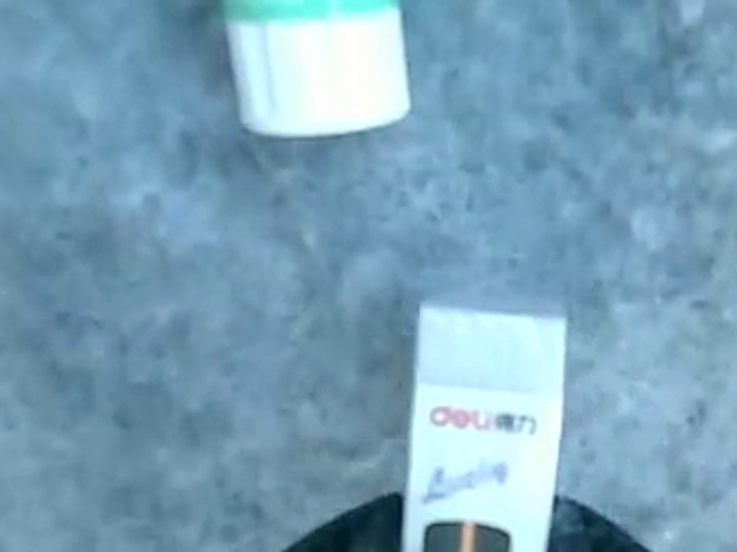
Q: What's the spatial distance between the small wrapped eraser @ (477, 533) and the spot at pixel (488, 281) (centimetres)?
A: 3.7 centimetres
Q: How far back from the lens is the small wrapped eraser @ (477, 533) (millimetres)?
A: 116 millimetres
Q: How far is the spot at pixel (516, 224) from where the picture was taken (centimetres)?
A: 13.3 centimetres
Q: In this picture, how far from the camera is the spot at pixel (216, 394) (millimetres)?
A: 150 millimetres
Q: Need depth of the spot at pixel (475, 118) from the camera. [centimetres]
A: 12.9 centimetres
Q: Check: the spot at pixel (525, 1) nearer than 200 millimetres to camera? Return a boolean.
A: true
